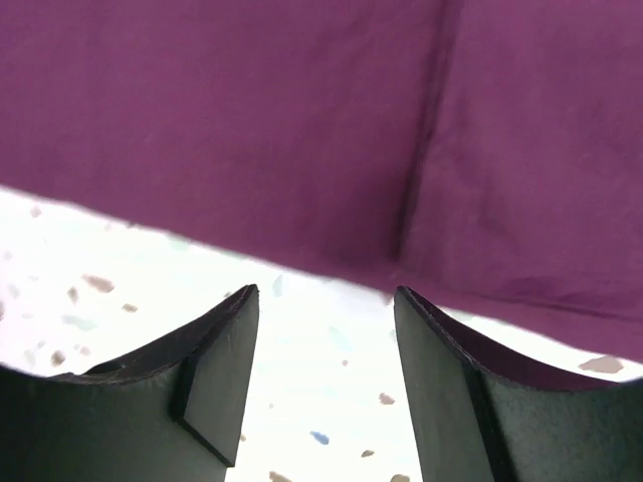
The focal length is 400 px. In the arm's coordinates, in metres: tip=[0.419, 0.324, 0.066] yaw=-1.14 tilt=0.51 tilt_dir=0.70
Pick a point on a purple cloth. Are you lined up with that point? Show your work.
Purple cloth: at (443, 148)
Spot straight below the gripper: (341, 249)
Gap right in the picture ≈ 0.044 m
Gap up in the picture ≈ 0.049 m
Picture right, in the arm's axes = (cos(yaw), sin(yaw)) = (cos(-1.14), sin(-1.14)) = (0.418, -0.909)
Picture up, in the arm's axes = (-sin(yaw), cos(yaw)) = (0.909, 0.418)
Move = gap right × picture right + gap up × picture up = 0.044 × (0.418, -0.909) + 0.049 × (0.909, 0.418) = (0.063, -0.020) m
Goal = tip + move = (0.419, 0.324) + (0.063, -0.020) = (0.482, 0.304) m
Distance to move = √(0.063² + (-0.020)²) = 0.066 m
Lined up (within 0.02 m)? 0.066 ≥ 0.02, so no
